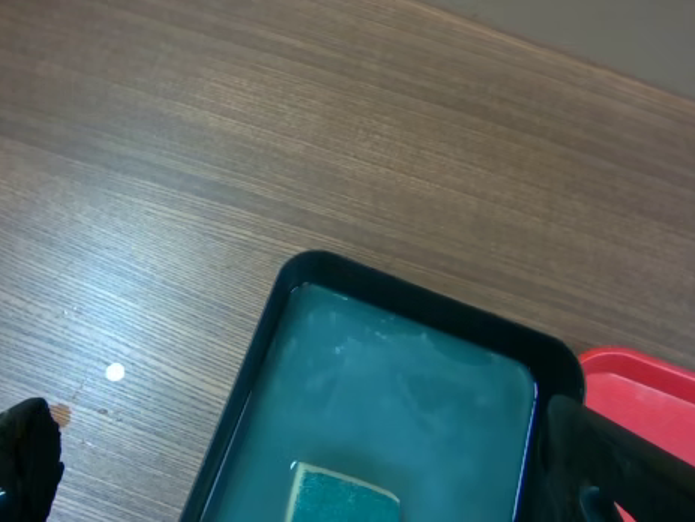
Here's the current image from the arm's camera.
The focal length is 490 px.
**Question:** quick check: the green sponge left or right of the tool tip
**Answer:** My answer: right.

**Question:** To have my jaws aim straight at the green sponge, which way in my camera view: up or down?
**Answer:** The gripper should go down.

**Question:** Looking down the gripper's axis, how far ahead of the tips is the green sponge? No need to be exact.
**Answer:** 4 in from the fingertips.

